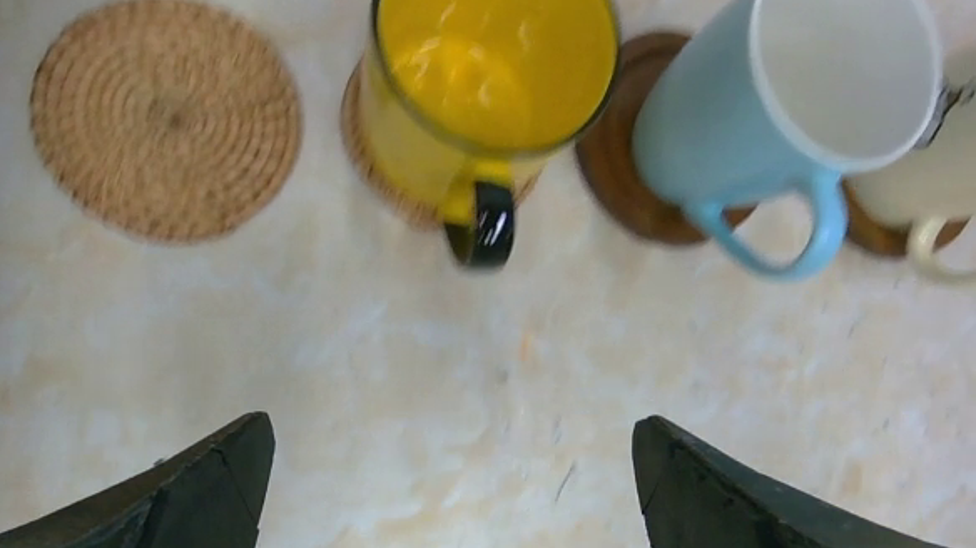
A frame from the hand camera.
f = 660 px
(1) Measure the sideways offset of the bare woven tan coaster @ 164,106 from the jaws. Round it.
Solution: Estimate: 5 inches left.
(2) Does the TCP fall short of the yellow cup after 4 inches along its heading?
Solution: yes
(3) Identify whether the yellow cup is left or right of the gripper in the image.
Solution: Going by the photo, right.
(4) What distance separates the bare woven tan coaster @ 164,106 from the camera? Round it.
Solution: About 11 inches from the camera.
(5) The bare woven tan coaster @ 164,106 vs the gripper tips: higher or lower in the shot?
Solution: The bare woven tan coaster @ 164,106 is higher in the shot.
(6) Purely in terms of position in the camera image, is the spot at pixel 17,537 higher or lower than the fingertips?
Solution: The spot at pixel 17,537 is lower in the camera image.
